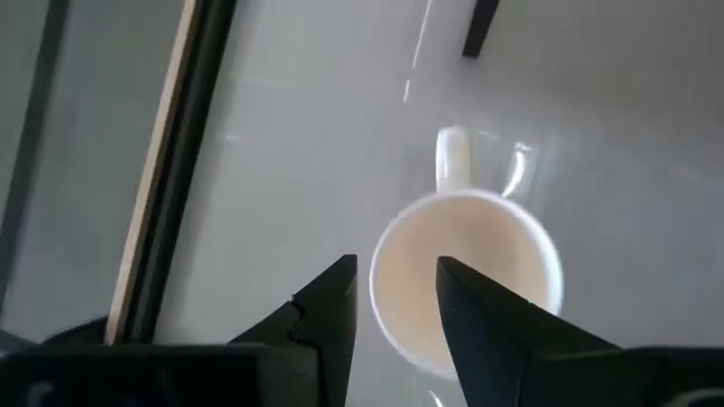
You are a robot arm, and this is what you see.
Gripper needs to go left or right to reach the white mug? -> right
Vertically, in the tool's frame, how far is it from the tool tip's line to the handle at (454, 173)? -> 1.1 centimetres up
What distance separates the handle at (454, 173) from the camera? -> 17.6 centimetres
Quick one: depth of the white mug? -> 17.2 centimetres
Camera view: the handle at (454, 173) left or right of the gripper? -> right
